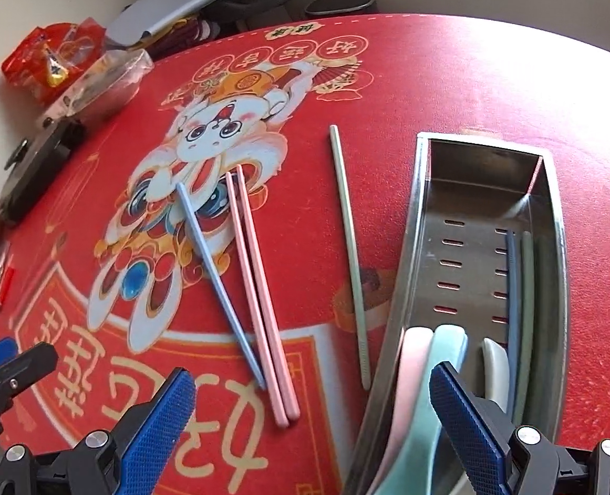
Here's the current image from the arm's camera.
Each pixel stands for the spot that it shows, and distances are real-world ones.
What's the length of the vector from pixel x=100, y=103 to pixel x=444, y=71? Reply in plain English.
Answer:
A straight line from pixel x=100, y=103 to pixel x=444, y=71 would be 0.546 m long.
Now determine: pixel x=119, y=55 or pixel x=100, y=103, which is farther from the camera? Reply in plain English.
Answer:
Of the pair pixel x=119, y=55 and pixel x=100, y=103, the one farther out is pixel x=119, y=55.
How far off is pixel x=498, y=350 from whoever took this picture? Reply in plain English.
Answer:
Looking through the camera, pixel x=498, y=350 is about 0.146 m away.
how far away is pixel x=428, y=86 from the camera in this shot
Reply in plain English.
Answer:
Relative to the camera, pixel x=428, y=86 sits at a depth of 0.291 m.
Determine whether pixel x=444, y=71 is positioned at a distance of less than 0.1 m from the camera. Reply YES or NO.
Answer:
NO
